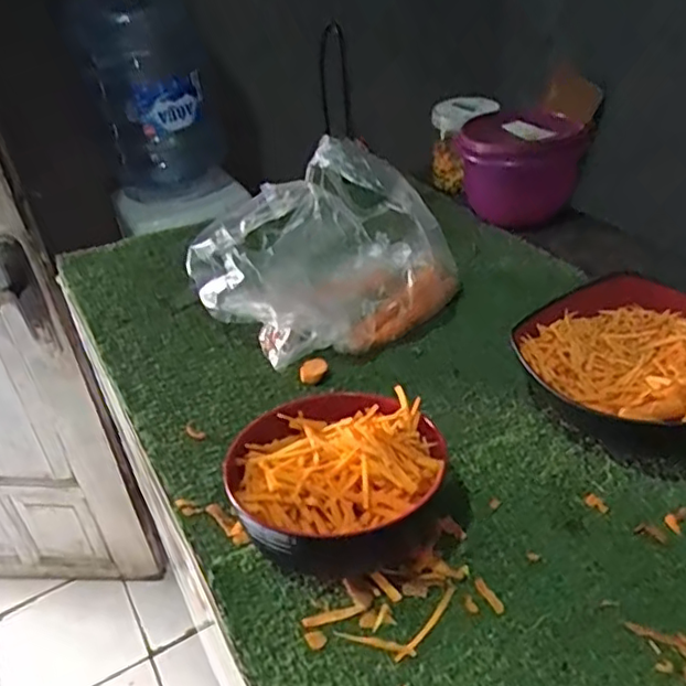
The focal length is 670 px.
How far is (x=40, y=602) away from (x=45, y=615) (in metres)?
0.042

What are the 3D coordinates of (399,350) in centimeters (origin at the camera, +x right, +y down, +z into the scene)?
(5.4, 0.7, 64.3)

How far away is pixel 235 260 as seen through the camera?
0.593m

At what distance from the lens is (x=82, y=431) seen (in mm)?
1370

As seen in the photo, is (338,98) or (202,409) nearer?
(202,409)

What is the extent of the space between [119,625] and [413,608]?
56.42 inches

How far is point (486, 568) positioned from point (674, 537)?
0.411 ft

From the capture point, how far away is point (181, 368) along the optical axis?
638 mm

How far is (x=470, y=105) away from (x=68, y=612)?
151.8 cm

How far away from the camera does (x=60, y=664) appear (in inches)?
61.54

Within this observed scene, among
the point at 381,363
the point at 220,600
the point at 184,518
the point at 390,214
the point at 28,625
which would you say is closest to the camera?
the point at 220,600

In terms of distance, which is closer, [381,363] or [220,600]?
[220,600]

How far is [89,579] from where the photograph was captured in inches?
67.14

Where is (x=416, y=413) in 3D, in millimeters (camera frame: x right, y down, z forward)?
(51, 49, 468)

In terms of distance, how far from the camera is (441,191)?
3.088 feet

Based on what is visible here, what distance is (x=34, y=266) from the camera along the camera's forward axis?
3.474 feet

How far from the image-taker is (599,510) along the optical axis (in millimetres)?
465

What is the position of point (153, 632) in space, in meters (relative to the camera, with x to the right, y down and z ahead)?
(-0.439, 0.671, 1.555)

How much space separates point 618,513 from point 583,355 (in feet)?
0.402

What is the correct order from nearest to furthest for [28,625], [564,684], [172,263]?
[564,684] < [172,263] < [28,625]

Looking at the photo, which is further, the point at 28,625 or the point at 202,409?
the point at 28,625

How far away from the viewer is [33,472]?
1499 mm

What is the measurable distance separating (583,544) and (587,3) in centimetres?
189.0
